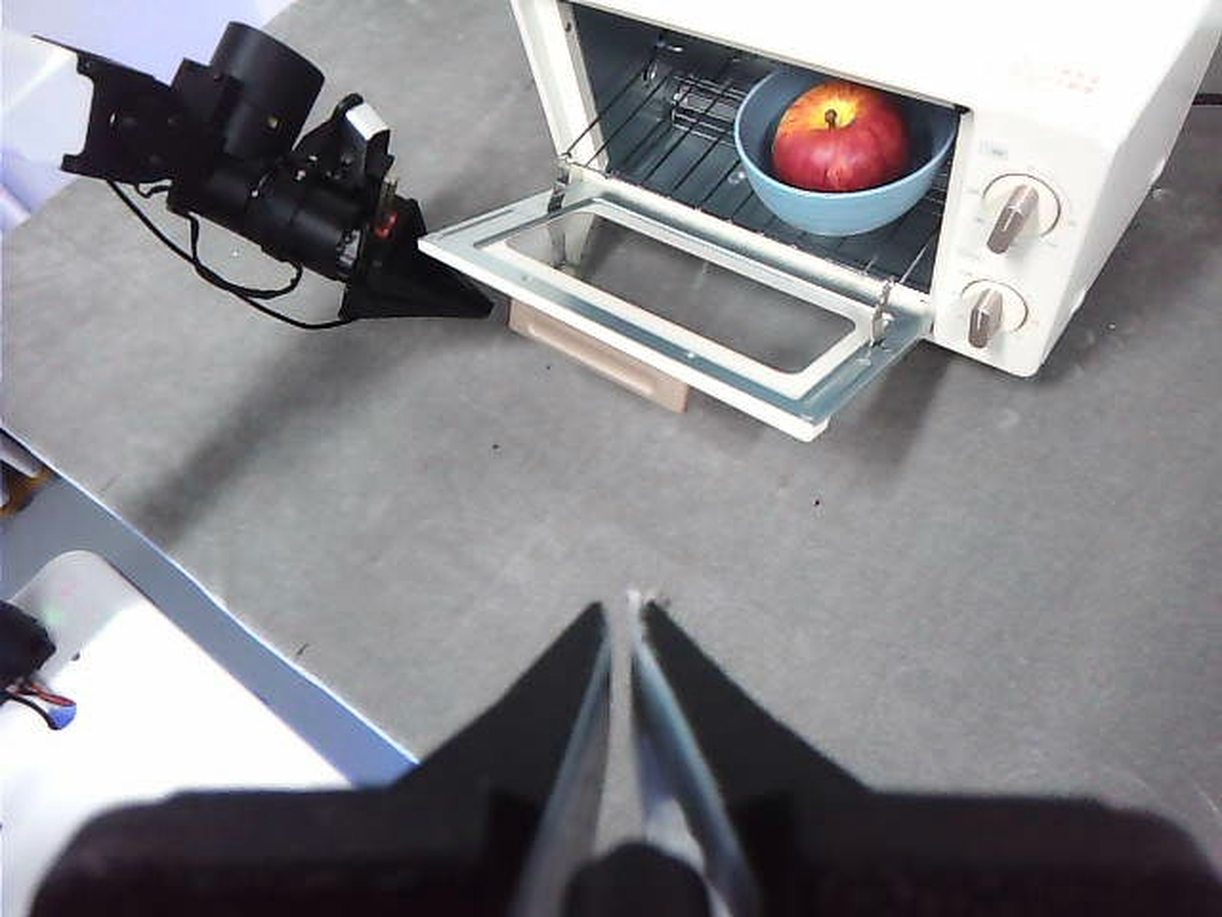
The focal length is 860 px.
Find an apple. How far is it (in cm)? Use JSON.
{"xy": [842, 134], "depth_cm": 46.5}
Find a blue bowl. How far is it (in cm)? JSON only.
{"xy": [816, 211], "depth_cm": 47.5}
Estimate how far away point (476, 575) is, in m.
0.538
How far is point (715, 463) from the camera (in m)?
0.552
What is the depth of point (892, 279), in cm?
52.4
